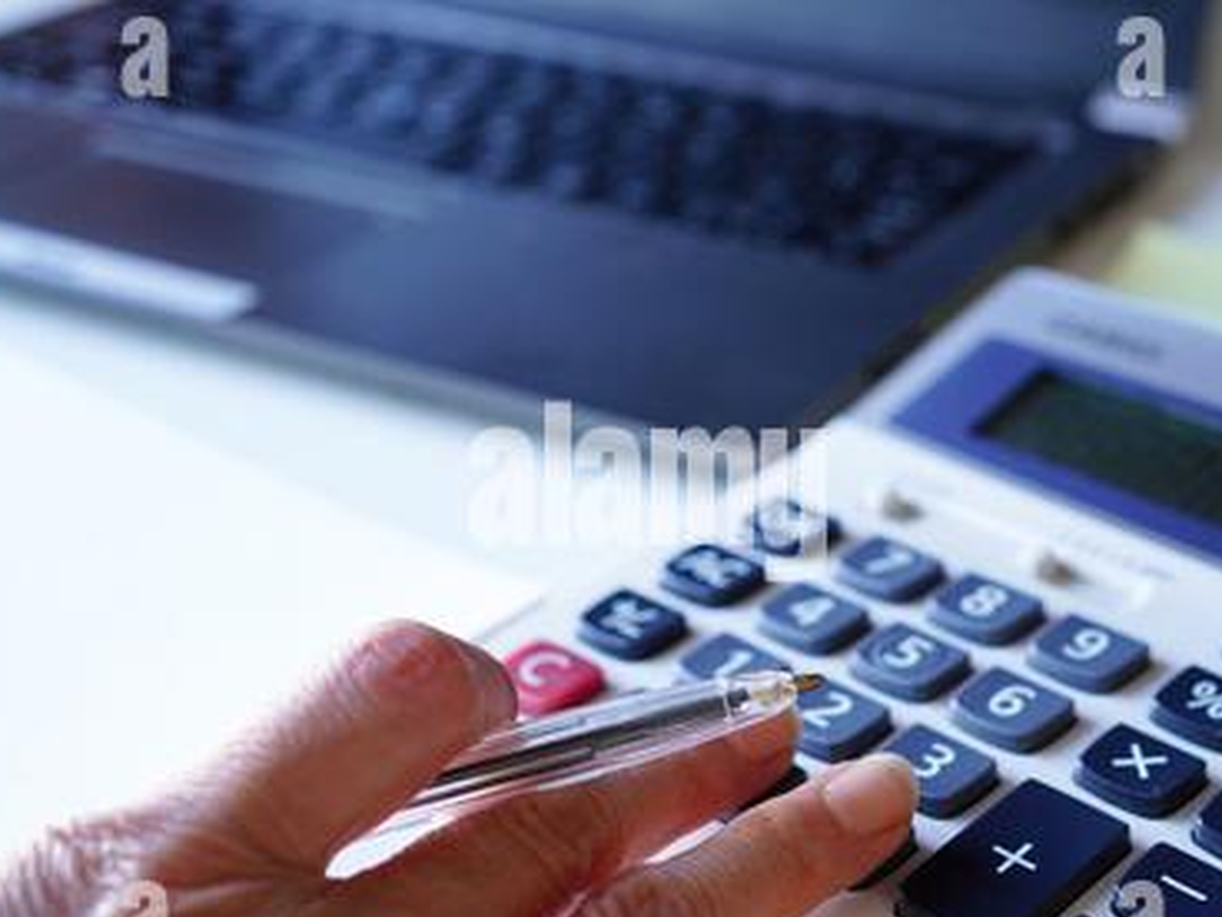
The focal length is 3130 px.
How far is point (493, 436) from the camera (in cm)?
43.6
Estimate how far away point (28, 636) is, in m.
0.400
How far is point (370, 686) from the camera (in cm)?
32.6
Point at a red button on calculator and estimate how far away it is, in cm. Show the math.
Location: (552, 679)
Edge pixels: (503, 662), (602, 686)
Size in the image = √((602 − 503)² + (686 − 662)²) = 102 px
Physical size ≈ 1.2 cm
Distance from the camera = focal length × physical size / size in the image = 3130 × 1.2 / 102 = 36.8 cm
